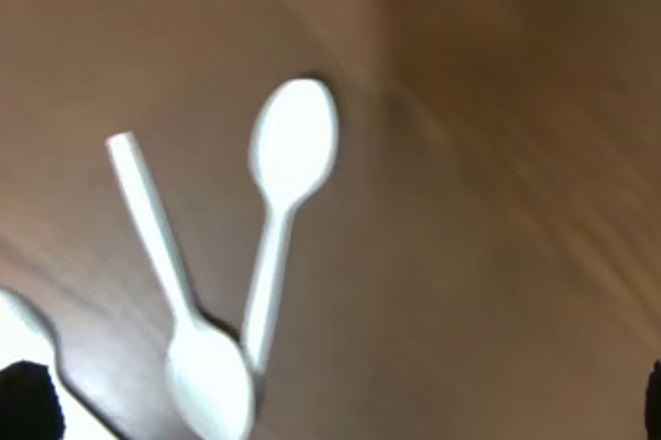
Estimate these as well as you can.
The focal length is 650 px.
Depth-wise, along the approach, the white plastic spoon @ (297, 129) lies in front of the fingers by twenty-four centimetres.
